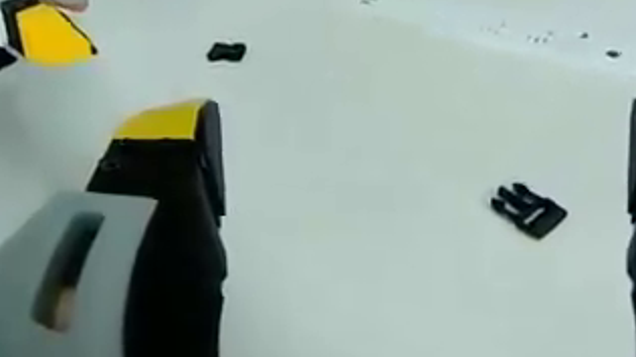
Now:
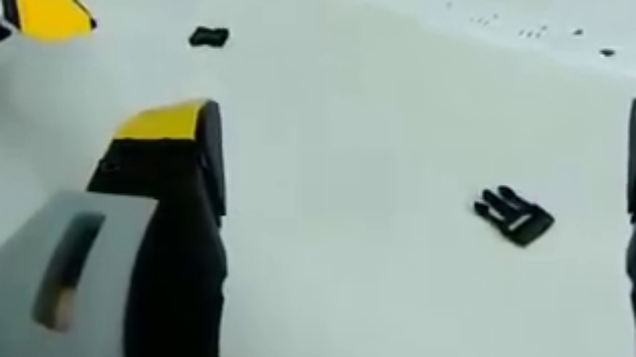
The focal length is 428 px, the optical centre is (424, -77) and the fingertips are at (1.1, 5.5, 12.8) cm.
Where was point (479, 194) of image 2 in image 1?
[495, 191]
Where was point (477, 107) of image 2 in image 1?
[486, 111]
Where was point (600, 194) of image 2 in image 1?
[607, 188]
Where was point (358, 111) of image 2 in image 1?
[370, 119]
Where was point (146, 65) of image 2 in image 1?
[154, 84]
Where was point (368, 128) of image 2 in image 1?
[380, 134]
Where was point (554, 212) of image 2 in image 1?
[565, 206]
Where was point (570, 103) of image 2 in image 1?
[575, 104]
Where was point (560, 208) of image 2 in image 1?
[568, 202]
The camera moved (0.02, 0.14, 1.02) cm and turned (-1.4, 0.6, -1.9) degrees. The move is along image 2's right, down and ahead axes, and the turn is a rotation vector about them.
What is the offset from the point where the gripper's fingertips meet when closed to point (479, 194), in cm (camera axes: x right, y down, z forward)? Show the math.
Match in image 1: (495, 191)
Lens distortion: too large to triangulate
Depth by eye ≈ 17.1 cm
Right of the camera ≈ 2.6 cm
Down from the camera ≈ 12.8 cm
Offset = (right, down, depth) − fingertips = (2.6, 12.8, 17.1) − (1.1, 5.5, 12.8) = (1.5, 7.3, 4.3) cm
Is that point where the fingertips would close? no
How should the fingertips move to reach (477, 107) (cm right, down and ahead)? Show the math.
Match in image 1: (486, 111)
Lens distortion: too large to triangulate
Depth by eye ≈ 23.9 cm
Right of the camera ≈ 3.2 cm
Down from the camera ≈ 11.1 cm
Offset = (right, down, depth) − fingertips = (3.2, 11.1, 23.9) − (1.1, 5.5, 12.8) = (2.1, 5.6, 11.1) cm
Is that point where the fingertips would close? no
